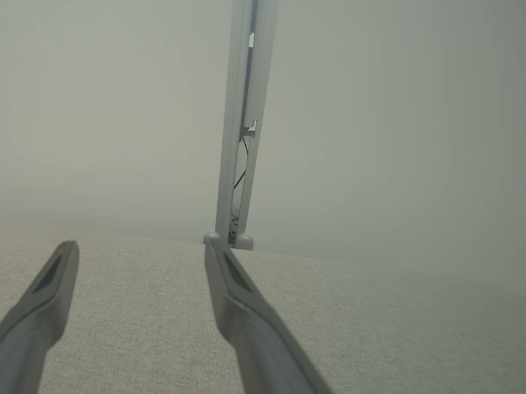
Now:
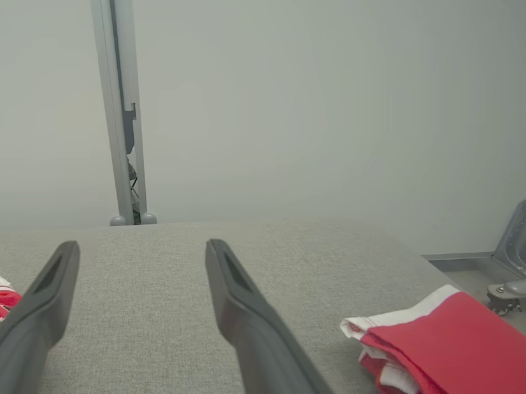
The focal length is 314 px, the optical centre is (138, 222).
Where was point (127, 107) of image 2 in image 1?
[247, 124]
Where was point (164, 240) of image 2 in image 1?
[286, 279]
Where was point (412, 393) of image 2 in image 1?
out of view
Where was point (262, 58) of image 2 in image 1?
[415, 90]
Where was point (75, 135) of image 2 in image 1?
[187, 147]
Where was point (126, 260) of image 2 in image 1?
hidden
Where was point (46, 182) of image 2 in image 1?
[148, 189]
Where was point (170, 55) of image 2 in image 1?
[307, 76]
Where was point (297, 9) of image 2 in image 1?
[467, 40]
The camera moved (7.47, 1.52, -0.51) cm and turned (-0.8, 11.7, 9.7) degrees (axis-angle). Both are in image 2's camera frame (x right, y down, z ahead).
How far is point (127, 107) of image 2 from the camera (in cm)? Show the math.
In image 1: (247, 124)
Lens distortion: small
Corrected for the turn = (247, 124) rotated by (0.8, -11.7, -9.7) degrees = (162, 112)
Shift in x = 162 - 127 = 35 px
Pixels from centre = 162 - 138 = 24 px
Depth = (focal length × move right - pixels from centre × move ahead) / shift = (314 × 7.47 - 24 × (-0.51)) / 35 = (2345.58 - (-12.24)) / 35 = 2357.82 / 35 = 67.4 cm
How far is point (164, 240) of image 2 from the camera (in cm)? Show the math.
In image 1: (286, 279)
Lens distortion: small
Corrected for the turn = (286, 279) rotated by (0.8, -11.7, -9.7) degrees = (220, 252)
Shift in x = 220 - 164 = 56 px
Pixels from centre = 220 - 138 = 82 px
Depth = (focal length × move right - pixels from centre × move ahead) / shift = (314 × 7.47 - 82 × (-0.51)) / 56 = (2345.58 - (-41.82)) / 56 = 2387.4 / 56 = 42.6 cm
